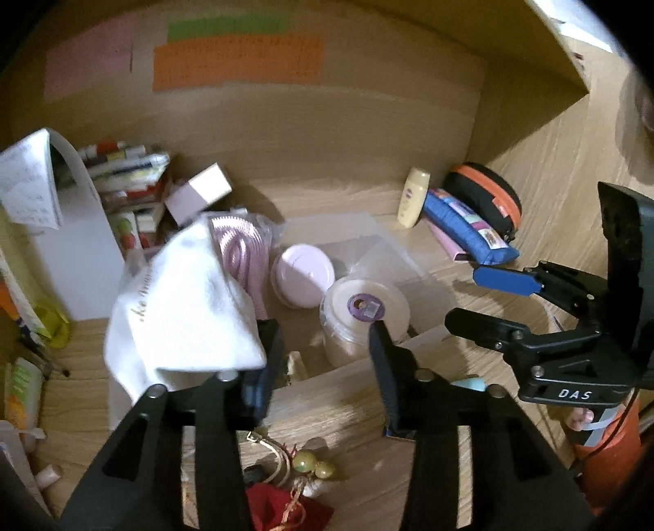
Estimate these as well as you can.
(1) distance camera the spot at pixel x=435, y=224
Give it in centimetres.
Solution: 38.7 cm.
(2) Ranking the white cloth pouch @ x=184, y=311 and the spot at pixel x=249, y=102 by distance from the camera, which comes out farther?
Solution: The more distant is the spot at pixel x=249, y=102.
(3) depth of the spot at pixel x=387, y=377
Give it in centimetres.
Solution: Estimated at 8.3 cm.
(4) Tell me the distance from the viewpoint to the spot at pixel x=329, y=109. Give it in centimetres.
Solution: The depth is 28.8 cm.
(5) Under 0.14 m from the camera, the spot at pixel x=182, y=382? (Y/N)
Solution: Y
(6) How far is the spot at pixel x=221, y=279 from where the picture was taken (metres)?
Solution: 0.102 m from the camera.
